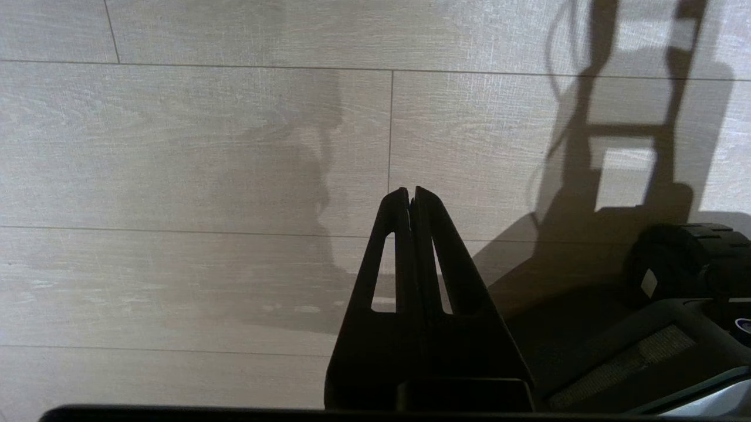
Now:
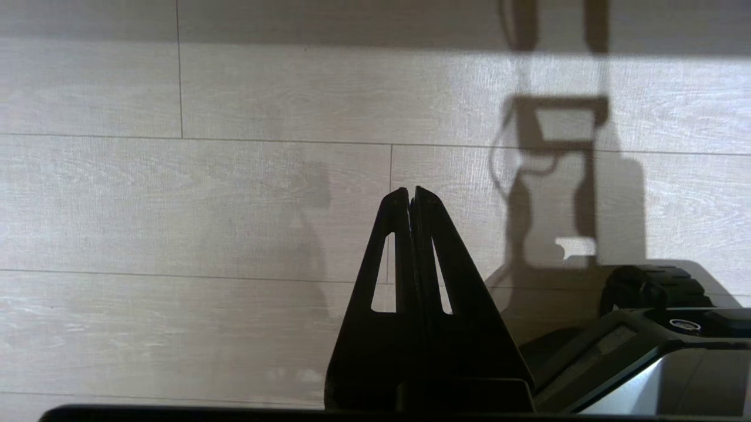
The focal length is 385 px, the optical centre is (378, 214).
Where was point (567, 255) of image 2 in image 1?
[598, 207]
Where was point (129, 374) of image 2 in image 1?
[113, 328]
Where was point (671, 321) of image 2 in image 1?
[737, 322]
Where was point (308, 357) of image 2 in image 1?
[301, 312]
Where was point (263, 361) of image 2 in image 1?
[253, 316]
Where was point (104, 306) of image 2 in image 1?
[69, 262]
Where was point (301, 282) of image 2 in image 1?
[288, 237]
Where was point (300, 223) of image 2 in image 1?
[281, 171]
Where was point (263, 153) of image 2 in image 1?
[227, 83]
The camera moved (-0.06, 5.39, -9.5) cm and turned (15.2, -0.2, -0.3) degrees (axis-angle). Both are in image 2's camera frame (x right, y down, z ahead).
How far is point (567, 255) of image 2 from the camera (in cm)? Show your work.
Same point in image 1: (598, 207)
Lens distortion: small
With the camera's turn undone = (598, 207) rotated by (-15.2, 0.2, 0.3) degrees = (607, 312)
Disparity in y = 312 - 255 = 57 px
Pixels from centre = 312 - 214 = 98 px
Depth = (focal length * move down - pixels from centre * move ahead) / disparity = (385 * 5.39 - 98 * (-9.5)) / 57 = (2075.15 - (-931)) / 57 = 3006.15 / 57 = 52.7 cm
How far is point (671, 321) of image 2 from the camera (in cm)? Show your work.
Same point in image 1: (737, 322)
Lens distortion: small
With the camera's turn undone = (737, 322) rotated by (-15.2, 0.2, 0.3) degrees = (783, 447)
Disparity in y = 447 - 321 = 126 px
Pixels from centre = 447 - 214 = 233 px
Depth = (focal length * move down - pixels from centre * move ahead) / disparity = (385 * 5.39 - 233 * (-9.5)) / 126 = (2075.15 - (-2213.5)) / 126 = 4288.65 / 126 = 34.0 cm
